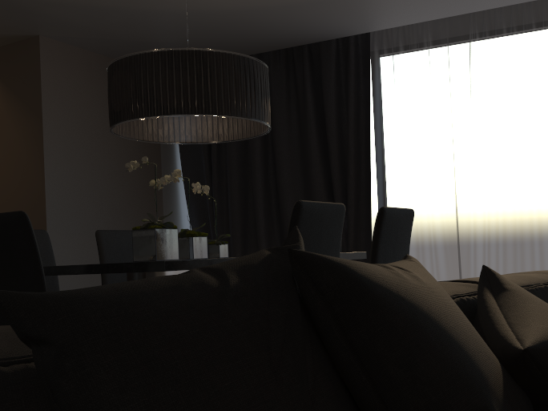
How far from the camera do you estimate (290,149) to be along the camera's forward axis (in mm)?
6260

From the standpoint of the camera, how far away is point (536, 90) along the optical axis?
211 inches

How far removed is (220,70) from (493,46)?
3.12 meters

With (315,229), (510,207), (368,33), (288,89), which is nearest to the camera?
(315,229)

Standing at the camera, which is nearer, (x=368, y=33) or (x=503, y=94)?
(x=503, y=94)

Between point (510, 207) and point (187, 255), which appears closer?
point (187, 255)

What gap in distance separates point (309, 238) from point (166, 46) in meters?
3.61

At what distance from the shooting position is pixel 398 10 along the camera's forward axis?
16.8ft

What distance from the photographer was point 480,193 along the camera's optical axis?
219 inches

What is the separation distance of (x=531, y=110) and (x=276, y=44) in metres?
2.12

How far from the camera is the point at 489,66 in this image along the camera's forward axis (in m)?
5.59

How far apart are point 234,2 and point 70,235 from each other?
220 cm

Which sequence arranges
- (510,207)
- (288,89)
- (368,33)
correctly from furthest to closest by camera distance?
1. (288,89)
2. (368,33)
3. (510,207)

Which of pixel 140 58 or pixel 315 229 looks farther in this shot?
pixel 140 58

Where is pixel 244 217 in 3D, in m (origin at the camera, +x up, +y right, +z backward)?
(-0.11, -0.26, -6.40)

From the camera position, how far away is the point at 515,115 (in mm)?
5443

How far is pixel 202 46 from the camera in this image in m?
5.90

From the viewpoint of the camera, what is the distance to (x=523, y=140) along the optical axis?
544 cm

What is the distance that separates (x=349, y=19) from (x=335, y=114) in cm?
94

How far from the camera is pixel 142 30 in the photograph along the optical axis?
5.47 m

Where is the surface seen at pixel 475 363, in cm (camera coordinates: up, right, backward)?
(-23, 29, -98)

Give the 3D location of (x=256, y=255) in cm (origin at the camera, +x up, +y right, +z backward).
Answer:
(-7, -2, -101)

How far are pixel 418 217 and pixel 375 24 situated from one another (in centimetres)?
160
